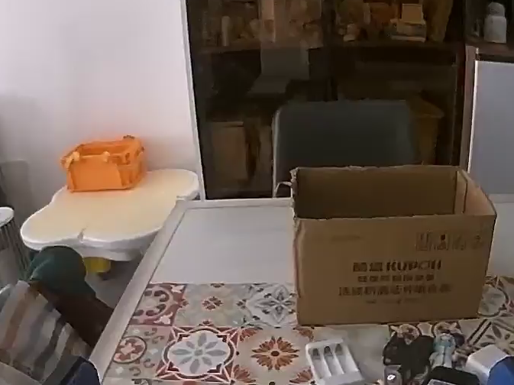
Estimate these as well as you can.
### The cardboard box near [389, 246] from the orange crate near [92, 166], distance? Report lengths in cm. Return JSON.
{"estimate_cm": 142.3}

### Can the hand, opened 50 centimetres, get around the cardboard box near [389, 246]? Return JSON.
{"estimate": true}

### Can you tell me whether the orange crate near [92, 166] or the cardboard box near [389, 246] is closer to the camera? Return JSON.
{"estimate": "cardboard box"}

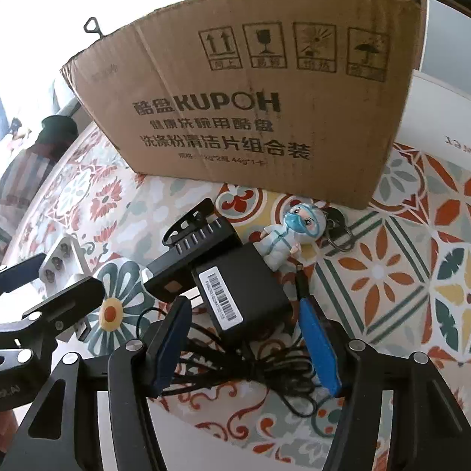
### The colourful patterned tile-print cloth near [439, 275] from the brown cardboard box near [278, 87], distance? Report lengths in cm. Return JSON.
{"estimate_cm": 16.6}

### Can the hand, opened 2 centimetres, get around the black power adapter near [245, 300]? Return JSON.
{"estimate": false}

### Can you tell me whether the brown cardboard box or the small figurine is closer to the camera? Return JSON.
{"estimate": "brown cardboard box"}

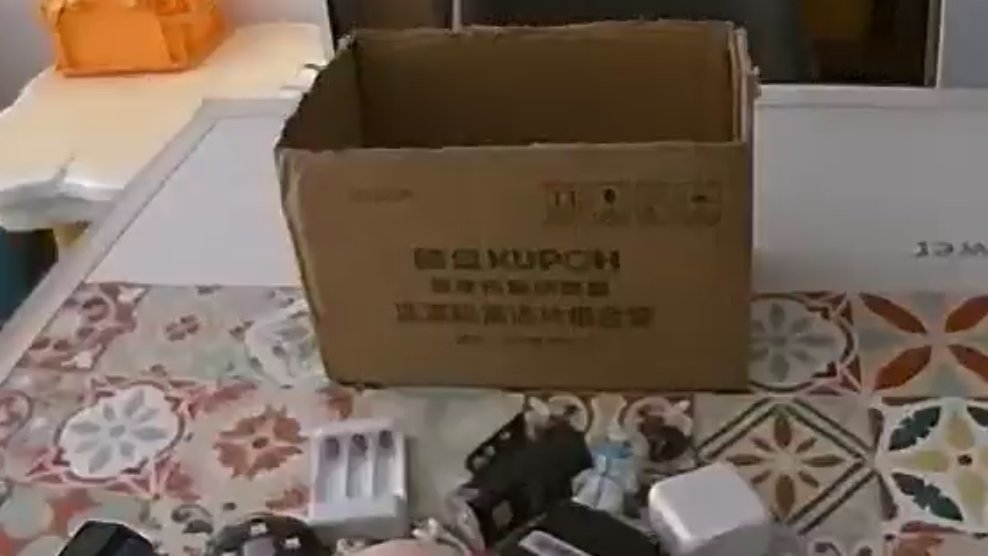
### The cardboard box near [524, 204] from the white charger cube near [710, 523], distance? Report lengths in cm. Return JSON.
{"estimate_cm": 16.7}

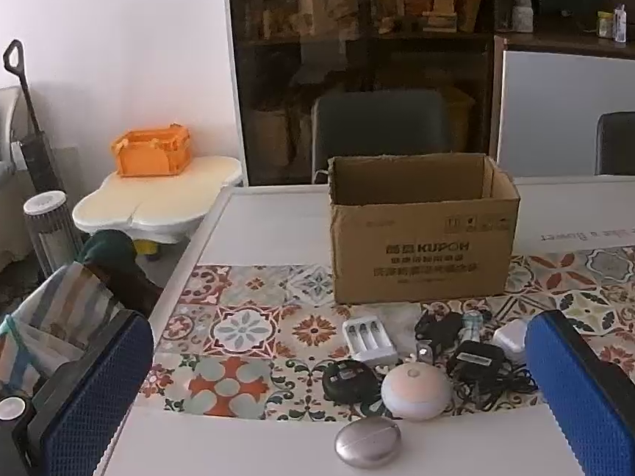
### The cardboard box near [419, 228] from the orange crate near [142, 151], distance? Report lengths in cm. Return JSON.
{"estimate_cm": 141.7}

